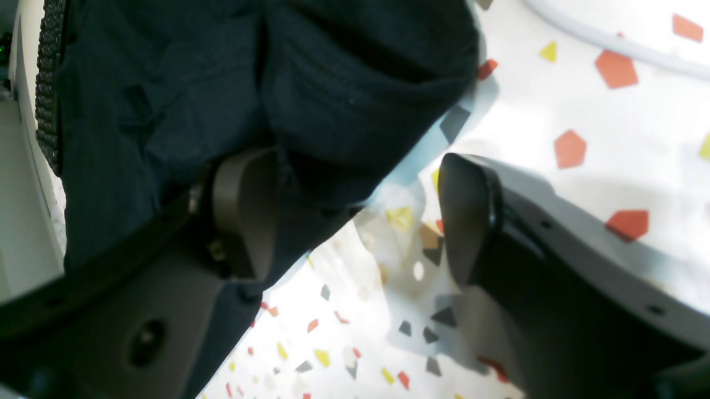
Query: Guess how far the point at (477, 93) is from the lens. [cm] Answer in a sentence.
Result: The point at (477, 93) appears at a camera distance of 9.5 cm.
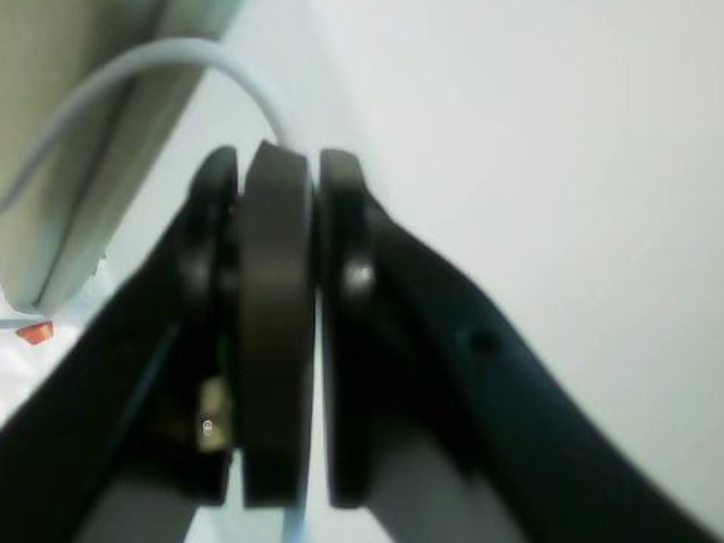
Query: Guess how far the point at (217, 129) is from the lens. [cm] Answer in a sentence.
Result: The point at (217, 129) appears at a camera distance of 35.6 cm.
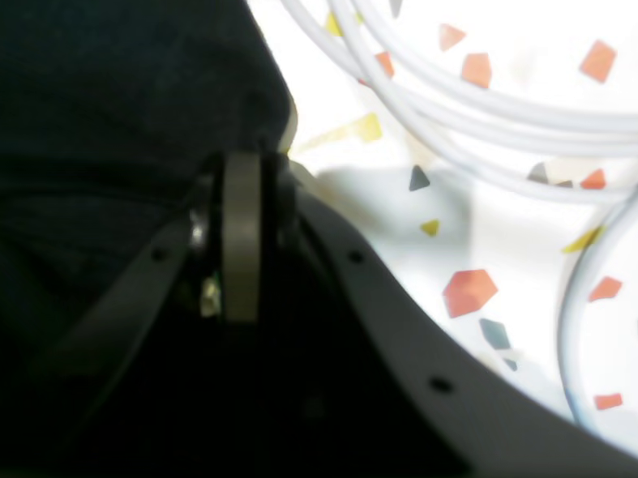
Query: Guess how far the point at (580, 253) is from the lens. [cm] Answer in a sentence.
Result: The point at (580, 253) appears at a camera distance of 12.3 cm.
